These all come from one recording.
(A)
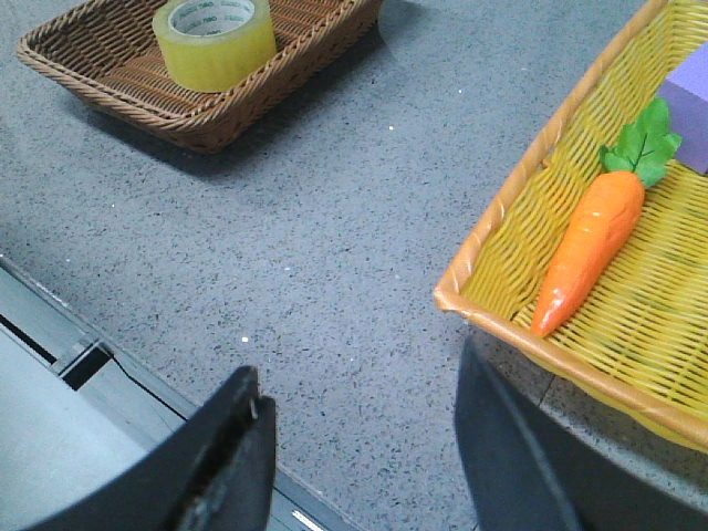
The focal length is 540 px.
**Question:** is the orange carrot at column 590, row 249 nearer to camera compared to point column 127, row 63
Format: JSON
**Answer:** {"result": true}

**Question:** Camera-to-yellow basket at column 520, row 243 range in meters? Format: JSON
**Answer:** {"result_m": 0.343}

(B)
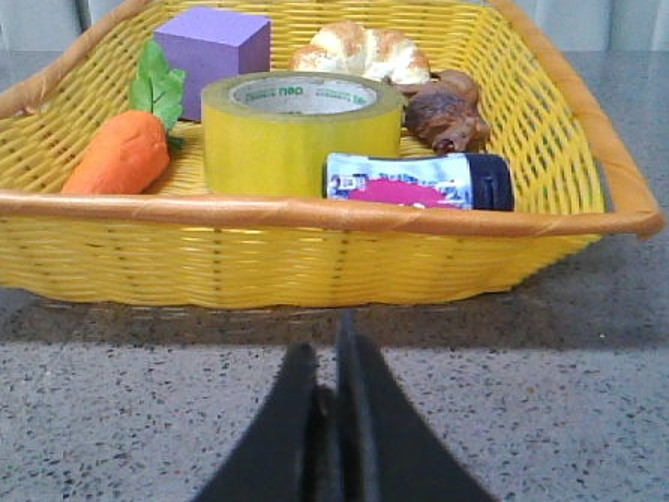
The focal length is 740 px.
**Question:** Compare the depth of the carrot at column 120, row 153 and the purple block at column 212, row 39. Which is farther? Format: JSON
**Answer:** {"result": "purple block"}

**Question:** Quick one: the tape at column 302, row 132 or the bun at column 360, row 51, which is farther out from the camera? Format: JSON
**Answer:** {"result": "bun"}

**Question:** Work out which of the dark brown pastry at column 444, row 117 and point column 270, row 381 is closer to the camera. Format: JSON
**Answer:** {"result": "point column 270, row 381"}

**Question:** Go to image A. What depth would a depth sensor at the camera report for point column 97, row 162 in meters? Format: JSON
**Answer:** {"result_m": 0.489}

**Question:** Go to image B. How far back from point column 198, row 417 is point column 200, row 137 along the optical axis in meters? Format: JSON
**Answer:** {"result_m": 0.224}

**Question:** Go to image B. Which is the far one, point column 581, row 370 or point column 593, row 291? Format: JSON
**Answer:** {"result": "point column 593, row 291"}

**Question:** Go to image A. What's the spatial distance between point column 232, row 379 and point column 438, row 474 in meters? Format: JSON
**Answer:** {"result_m": 0.230}

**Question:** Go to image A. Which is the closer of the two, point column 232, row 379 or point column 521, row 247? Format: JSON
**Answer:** {"result": "point column 232, row 379"}

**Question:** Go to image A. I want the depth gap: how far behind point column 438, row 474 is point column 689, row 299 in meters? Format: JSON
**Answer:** {"result_m": 0.050}

